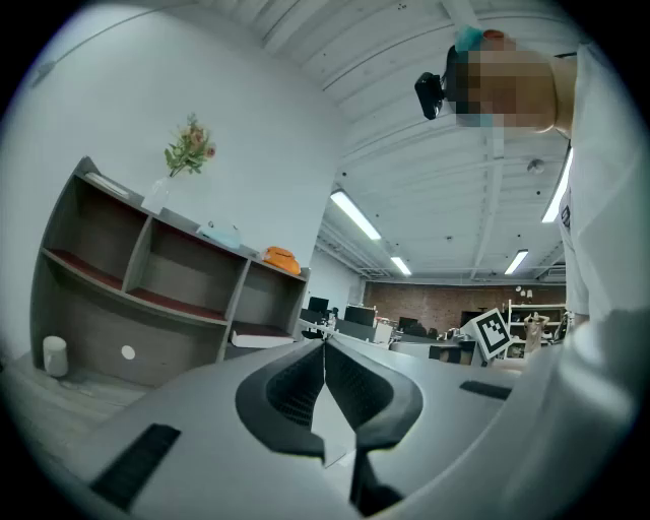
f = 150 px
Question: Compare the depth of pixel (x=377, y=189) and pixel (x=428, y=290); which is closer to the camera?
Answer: pixel (x=377, y=189)

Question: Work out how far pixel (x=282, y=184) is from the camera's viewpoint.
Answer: 0.72 metres

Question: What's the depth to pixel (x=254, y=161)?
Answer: 0.60 metres

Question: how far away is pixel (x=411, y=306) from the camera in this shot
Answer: 4.80 metres

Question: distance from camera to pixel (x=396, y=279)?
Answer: 5.31 metres

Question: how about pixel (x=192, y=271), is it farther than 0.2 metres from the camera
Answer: yes

